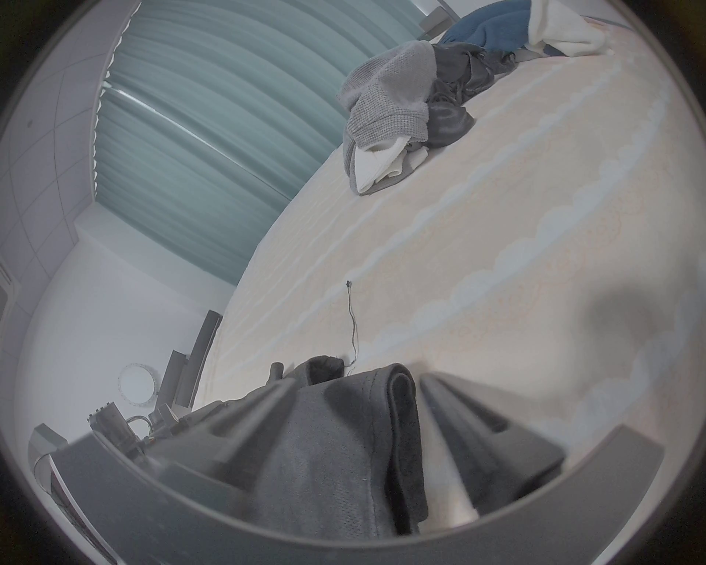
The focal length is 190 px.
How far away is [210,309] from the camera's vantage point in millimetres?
2056

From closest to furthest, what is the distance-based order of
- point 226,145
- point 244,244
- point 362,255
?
point 362,255 < point 226,145 < point 244,244

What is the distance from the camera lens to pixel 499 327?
7.2cm

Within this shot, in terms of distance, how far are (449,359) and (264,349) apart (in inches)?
10.67

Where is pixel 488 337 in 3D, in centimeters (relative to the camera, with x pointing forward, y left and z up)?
(7.4, -6.2, -2.5)

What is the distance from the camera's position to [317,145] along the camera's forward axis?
3.903 feet

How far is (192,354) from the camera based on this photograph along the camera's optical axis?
5.606 ft

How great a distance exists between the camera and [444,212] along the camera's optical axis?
0.427 ft

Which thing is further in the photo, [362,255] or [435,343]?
[362,255]

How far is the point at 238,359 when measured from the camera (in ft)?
1.211

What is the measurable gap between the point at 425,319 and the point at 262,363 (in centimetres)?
24.7

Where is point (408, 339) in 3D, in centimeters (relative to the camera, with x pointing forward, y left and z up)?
(10.7, -3.3, -3.3)

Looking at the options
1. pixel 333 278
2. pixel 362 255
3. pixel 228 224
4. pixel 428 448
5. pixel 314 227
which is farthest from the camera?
pixel 228 224

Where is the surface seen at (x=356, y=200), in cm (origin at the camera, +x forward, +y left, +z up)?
(27.1, -0.6, 12.2)

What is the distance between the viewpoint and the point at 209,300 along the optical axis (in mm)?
2085

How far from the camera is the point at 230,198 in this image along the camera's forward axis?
4.809 ft

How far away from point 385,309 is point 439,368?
5.6 cm

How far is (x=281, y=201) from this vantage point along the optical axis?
1528 mm

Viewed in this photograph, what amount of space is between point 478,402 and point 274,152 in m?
1.674

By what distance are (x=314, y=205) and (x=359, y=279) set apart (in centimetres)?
41.1

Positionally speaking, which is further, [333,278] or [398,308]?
[333,278]

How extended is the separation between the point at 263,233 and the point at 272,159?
75.2 cm

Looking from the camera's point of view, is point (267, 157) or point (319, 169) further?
point (267, 157)
